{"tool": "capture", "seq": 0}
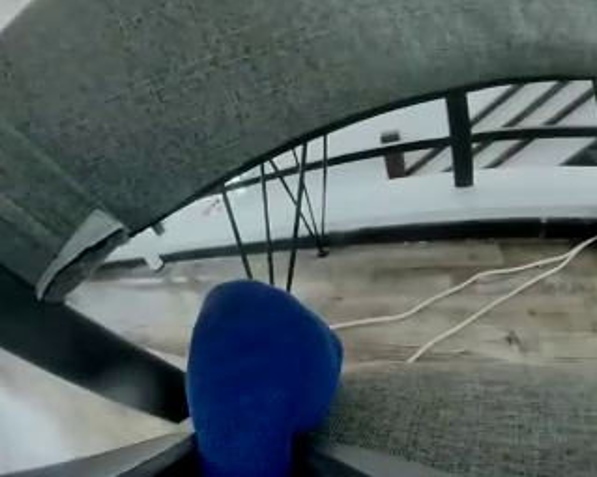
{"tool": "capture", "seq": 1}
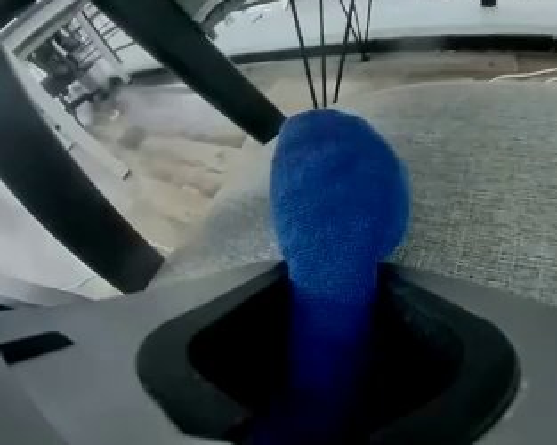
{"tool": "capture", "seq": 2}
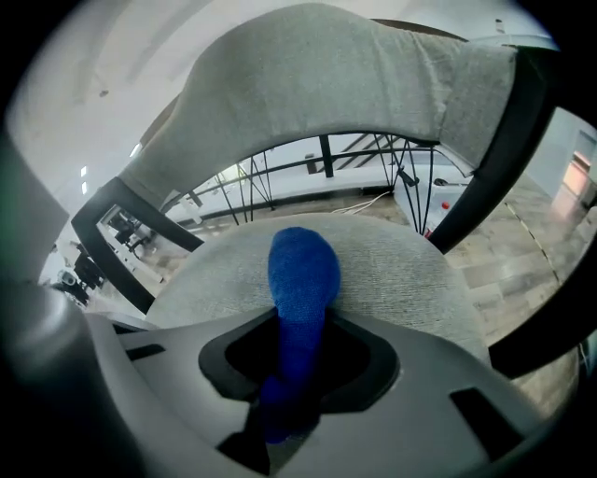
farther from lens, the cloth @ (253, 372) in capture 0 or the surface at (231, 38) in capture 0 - the surface at (231, 38) in capture 0
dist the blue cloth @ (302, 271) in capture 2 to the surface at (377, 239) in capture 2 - 9.8 cm
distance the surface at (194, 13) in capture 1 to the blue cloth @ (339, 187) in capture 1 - 14.8 cm
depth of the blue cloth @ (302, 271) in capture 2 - 10.0 cm
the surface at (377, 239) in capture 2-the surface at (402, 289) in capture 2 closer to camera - the surface at (402, 289) in capture 2
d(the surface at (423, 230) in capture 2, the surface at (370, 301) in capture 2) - 61.7 cm
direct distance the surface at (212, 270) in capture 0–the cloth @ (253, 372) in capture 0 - 109.1 cm
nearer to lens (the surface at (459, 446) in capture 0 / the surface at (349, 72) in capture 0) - the surface at (459, 446) in capture 0
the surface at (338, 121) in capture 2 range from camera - 16.9 cm
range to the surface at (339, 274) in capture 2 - 10.8 cm
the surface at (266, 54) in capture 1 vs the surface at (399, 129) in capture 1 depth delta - 90.3 cm
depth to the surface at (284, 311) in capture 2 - 8.8 cm
